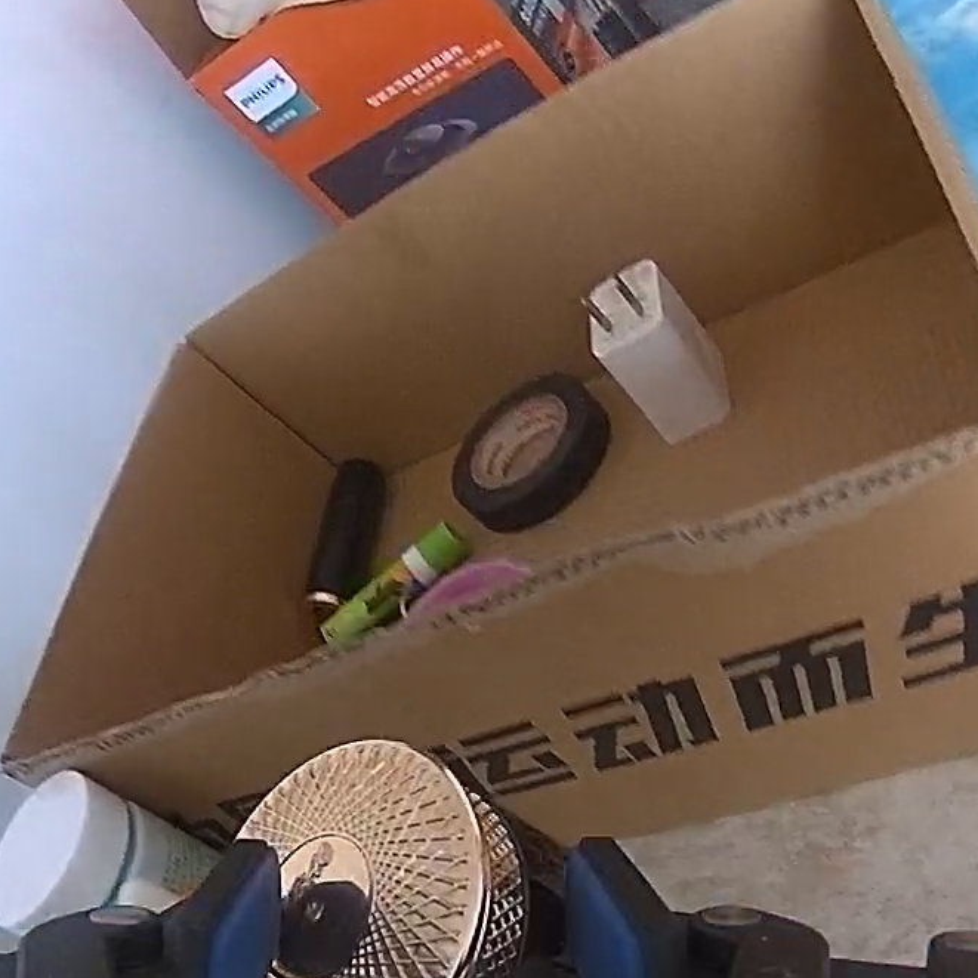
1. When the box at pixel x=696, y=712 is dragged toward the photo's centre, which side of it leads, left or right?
left
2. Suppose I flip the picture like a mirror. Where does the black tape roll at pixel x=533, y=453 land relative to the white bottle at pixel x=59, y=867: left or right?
left
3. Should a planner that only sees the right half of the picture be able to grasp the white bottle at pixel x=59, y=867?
no
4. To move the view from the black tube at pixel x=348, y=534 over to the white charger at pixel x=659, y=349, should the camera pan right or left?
right
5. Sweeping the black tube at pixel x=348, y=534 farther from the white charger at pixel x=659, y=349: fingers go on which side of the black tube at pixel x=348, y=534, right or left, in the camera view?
right
